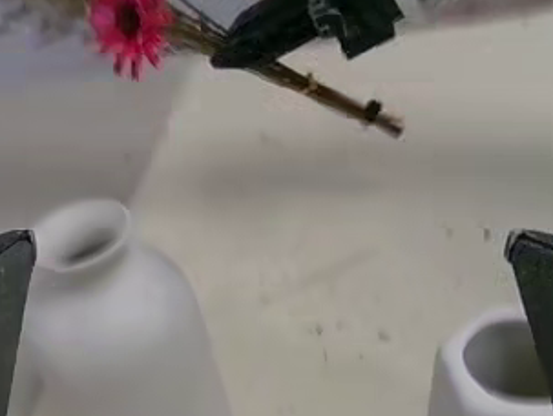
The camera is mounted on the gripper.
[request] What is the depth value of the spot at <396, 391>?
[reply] 14.7 inches
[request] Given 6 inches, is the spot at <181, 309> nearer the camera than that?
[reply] no
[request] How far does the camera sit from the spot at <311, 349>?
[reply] 16.1 inches
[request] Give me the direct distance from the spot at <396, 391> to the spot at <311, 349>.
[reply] 2.2 inches
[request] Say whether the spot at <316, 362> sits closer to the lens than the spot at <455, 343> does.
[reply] no
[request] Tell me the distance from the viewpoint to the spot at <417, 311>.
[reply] 16.5 inches
